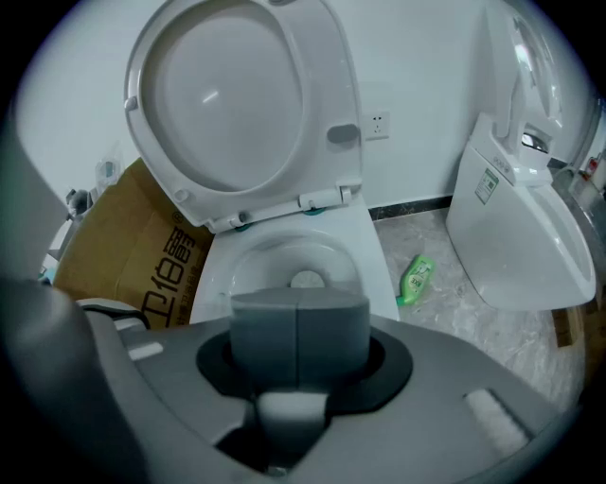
1. From this vantage point, how far off is the green bottle? Reply in plain English.
45 cm.
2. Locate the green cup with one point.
I can't see the green cup here.
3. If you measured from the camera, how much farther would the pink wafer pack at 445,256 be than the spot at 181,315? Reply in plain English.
I can't answer that: there isn't a pink wafer pack in the photo.
4. Tell me the distance from the viewpoint to the spot at 320,213. Reply in plain English.
Estimated at 27 cm.
